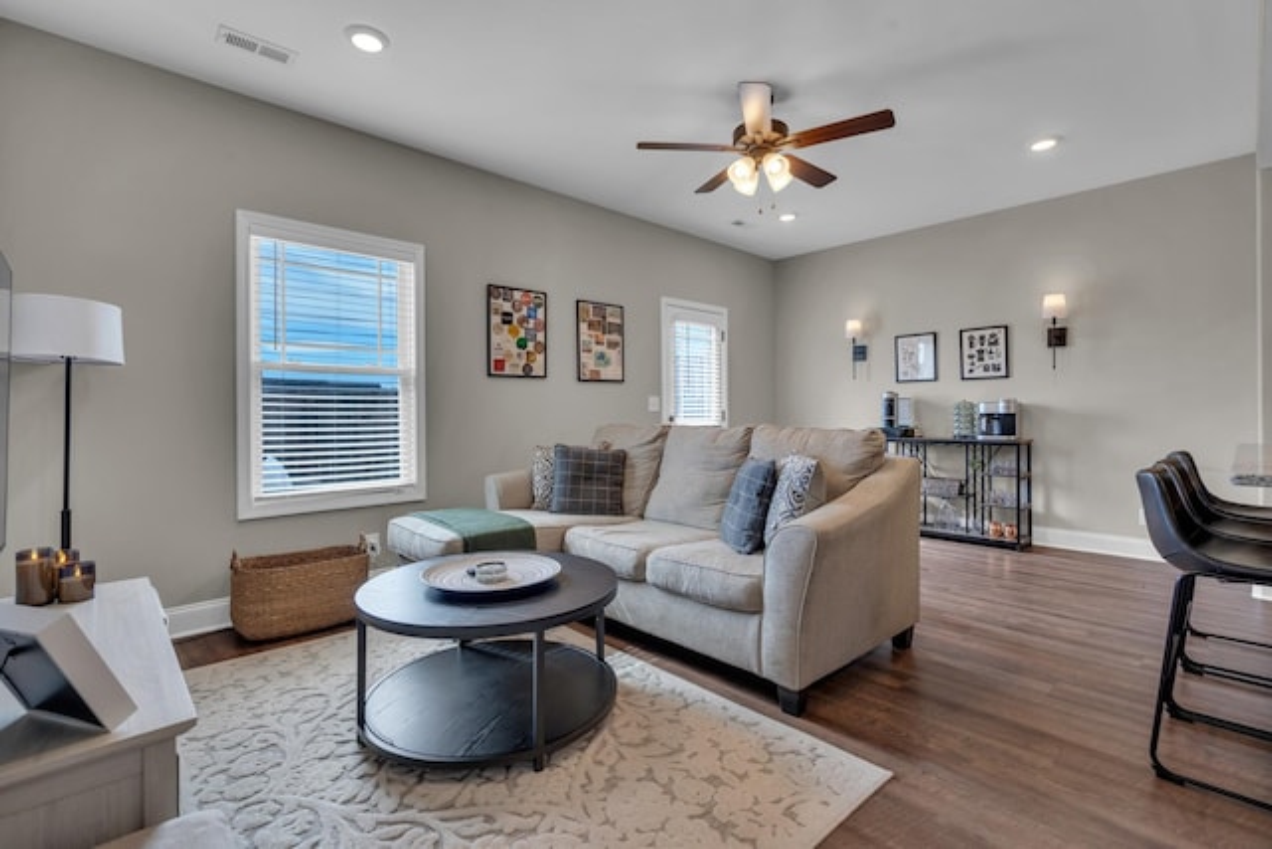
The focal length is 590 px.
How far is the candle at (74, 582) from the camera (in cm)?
160.5
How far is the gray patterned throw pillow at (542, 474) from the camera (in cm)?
367.2
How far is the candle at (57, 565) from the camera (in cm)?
156.3
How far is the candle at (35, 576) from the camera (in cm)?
150.3
